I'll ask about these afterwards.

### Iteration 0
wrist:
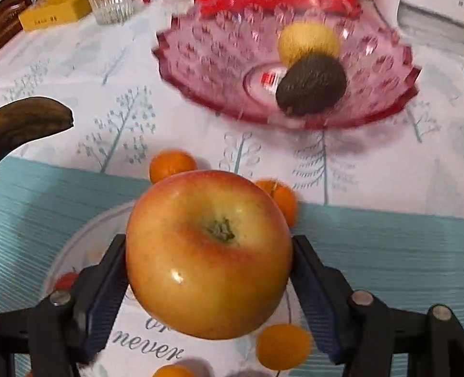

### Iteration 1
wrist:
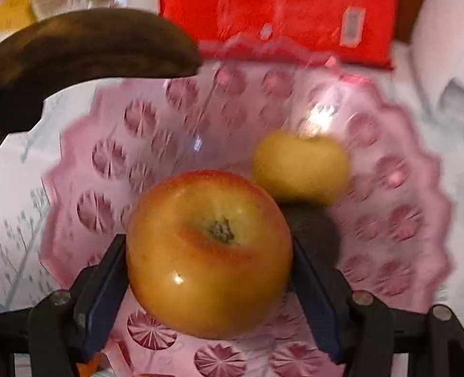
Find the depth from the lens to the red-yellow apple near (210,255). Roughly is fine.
88 millimetres.

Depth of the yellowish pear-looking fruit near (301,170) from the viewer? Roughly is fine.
181 millimetres.

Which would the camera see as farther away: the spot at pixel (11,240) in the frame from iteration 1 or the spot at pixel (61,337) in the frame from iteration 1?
The spot at pixel (11,240) in the frame from iteration 1.

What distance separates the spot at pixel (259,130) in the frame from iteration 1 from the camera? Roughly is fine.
256 millimetres.

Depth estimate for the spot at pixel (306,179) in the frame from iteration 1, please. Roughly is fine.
181 millimetres.

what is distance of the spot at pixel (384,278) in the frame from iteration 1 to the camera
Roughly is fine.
173 millimetres.

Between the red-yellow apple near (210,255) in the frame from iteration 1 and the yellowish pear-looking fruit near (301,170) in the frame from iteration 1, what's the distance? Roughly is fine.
110 millimetres.

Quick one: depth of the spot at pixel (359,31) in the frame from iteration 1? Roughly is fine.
279 millimetres.

